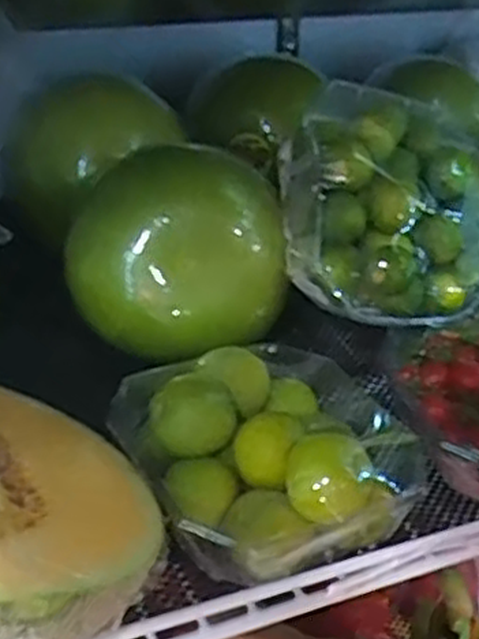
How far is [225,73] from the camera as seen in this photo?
2.255 ft

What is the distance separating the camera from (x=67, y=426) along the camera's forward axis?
456mm

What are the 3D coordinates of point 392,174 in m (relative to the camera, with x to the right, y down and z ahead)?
(0.095, -0.088, 0.529)

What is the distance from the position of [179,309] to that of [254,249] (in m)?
0.06

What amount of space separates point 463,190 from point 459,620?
11.67 inches

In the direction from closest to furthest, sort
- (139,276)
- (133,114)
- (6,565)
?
(6,565) < (139,276) < (133,114)

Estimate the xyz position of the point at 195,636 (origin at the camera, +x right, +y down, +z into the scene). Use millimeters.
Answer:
(-21, 150, 388)

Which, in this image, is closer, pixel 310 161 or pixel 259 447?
pixel 259 447

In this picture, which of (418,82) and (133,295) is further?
(418,82)

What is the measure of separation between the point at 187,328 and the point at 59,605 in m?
0.24

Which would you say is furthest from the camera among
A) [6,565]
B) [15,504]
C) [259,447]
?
[259,447]

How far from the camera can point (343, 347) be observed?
61.0 centimetres

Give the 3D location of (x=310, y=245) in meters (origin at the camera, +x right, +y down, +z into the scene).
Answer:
(0.044, -0.044, 0.518)

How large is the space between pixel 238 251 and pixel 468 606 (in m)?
0.29

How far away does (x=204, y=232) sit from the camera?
1.723ft

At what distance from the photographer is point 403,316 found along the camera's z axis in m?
0.53

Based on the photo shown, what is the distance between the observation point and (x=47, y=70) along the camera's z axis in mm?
717

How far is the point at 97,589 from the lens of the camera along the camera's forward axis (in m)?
0.31

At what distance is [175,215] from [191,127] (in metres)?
0.20

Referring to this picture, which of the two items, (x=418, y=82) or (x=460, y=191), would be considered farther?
(x=418, y=82)

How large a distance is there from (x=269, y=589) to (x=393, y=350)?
0.20 m

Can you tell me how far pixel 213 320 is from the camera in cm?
52.6

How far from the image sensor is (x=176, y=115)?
27.14 inches
